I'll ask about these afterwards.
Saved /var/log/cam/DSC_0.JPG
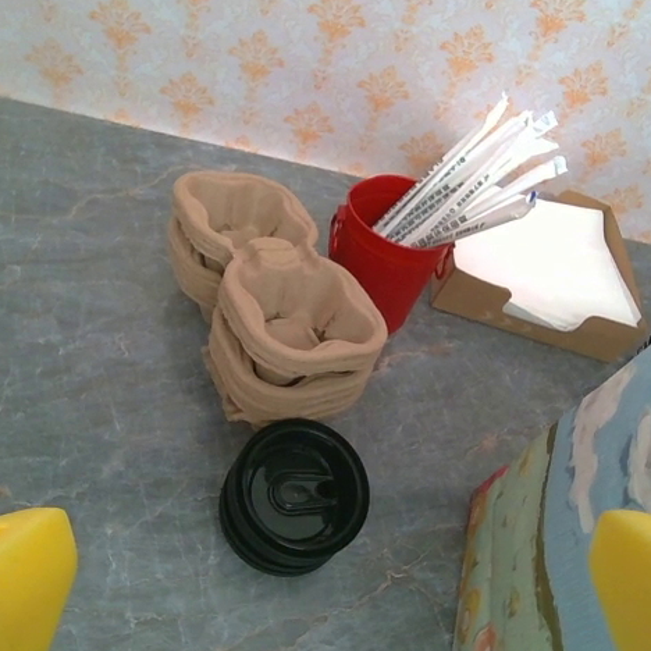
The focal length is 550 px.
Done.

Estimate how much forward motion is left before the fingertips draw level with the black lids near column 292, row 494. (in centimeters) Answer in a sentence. Along the gripper's pointing direction, the black lids near column 292, row 494 lie ahead of the fingertips by 20.6 cm.
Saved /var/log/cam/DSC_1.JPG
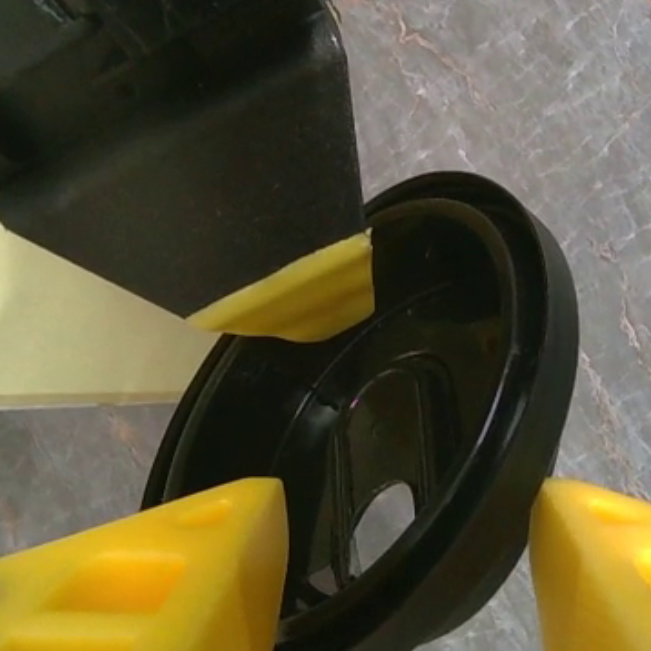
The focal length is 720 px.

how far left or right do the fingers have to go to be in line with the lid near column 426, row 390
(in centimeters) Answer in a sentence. Taken left-right from the claw, the lid near column 426, row 390 is located 0.4 cm right.
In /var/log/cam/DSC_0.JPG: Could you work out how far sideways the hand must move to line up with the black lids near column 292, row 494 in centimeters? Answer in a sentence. To be in line with the black lids near column 292, row 494, the fingertips should slide 2.5 cm left.
